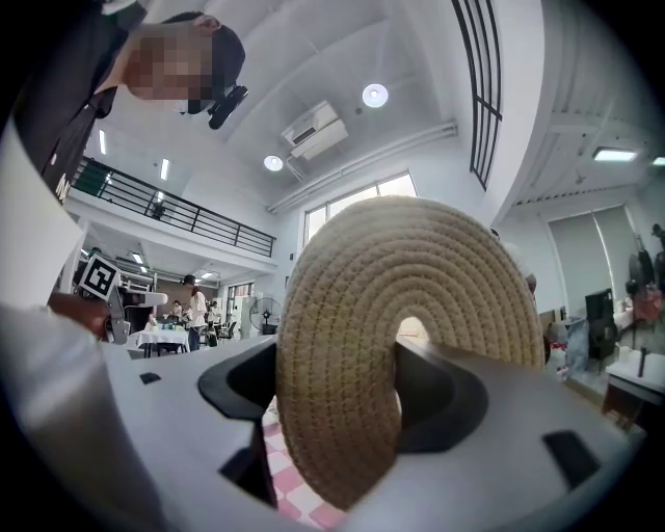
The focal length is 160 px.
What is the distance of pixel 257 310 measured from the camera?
4.496 metres

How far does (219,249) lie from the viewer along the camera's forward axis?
12.123 feet

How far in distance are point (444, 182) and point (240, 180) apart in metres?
6.032

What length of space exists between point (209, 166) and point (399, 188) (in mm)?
5800

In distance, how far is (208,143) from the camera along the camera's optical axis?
138.82 inches

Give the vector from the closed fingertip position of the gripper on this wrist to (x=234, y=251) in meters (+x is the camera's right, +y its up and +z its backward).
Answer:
(-2.878, 0.331, -3.909)

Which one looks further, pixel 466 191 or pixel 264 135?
pixel 264 135

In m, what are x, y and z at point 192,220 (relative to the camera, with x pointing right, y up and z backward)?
(-3.886, 1.118, -3.314)

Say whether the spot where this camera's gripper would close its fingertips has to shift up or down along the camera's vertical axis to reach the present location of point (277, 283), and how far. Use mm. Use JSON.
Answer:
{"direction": "down", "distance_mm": 652}

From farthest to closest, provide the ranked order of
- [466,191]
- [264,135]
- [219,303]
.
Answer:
[219,303], [264,135], [466,191]

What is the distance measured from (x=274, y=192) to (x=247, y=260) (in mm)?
3053

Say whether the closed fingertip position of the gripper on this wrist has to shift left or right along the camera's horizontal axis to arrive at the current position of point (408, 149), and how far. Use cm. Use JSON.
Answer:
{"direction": "right", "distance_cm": 183.3}

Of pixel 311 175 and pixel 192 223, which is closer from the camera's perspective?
pixel 192 223

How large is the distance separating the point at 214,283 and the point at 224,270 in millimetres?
3959

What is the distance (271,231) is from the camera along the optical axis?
18.231 ft

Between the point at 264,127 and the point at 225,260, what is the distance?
408.4 centimetres

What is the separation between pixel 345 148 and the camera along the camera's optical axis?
412.3 centimetres

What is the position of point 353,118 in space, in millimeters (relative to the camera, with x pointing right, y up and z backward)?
(495, 3790, -3270)

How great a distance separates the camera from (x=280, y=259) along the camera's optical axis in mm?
5141

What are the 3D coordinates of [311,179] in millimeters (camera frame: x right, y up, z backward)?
(-804, 2777, -4867)

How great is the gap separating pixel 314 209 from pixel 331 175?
1.431 meters

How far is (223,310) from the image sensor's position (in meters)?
7.130

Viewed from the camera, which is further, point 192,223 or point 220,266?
point 220,266

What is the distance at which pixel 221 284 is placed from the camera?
7.903 metres

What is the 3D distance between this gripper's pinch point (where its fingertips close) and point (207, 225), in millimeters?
5183

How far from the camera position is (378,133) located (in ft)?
11.801

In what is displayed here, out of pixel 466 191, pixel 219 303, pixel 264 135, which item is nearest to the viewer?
pixel 466 191
